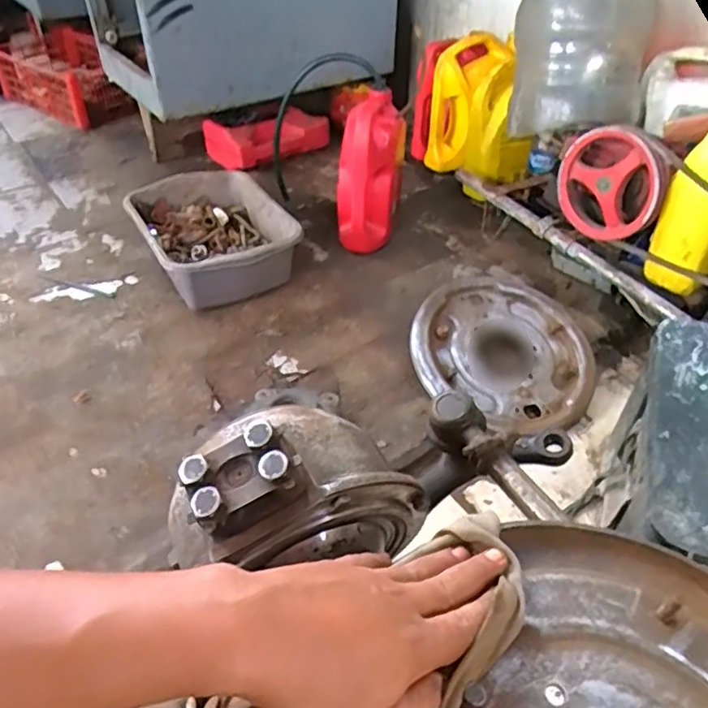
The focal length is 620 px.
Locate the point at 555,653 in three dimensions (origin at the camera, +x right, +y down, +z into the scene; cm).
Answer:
(11.0, 16.3, 33.6)

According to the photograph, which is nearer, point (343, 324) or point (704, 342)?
point (704, 342)

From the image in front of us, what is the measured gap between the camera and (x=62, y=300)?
3.649ft

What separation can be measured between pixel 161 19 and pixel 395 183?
19.40 inches

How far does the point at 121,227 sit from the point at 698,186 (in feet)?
3.381

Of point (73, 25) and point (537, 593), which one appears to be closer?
point (537, 593)

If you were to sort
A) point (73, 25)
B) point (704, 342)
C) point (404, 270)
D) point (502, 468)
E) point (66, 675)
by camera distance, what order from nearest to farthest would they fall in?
point (66, 675) < point (502, 468) < point (704, 342) < point (404, 270) < point (73, 25)

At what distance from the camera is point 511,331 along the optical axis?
1002 mm

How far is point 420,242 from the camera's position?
4.147ft

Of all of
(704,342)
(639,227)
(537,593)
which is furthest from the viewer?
(639,227)

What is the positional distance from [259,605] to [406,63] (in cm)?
139.9

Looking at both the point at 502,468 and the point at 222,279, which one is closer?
the point at 502,468

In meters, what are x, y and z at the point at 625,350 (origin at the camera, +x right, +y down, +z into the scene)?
(0.466, -0.006, 1.061)

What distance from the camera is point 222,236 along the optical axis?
1128mm

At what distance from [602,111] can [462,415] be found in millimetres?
786

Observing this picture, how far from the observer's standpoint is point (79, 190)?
1360 millimetres

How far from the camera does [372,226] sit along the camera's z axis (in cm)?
119.3

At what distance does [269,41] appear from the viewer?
1.223 m

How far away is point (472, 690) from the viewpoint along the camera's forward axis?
306 mm

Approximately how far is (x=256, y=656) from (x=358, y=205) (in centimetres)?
99.4

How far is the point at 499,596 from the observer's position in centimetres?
34.0

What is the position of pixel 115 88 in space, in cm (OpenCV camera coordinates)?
(-57.9, -64.5, 150.3)

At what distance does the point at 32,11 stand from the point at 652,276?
1.567 metres
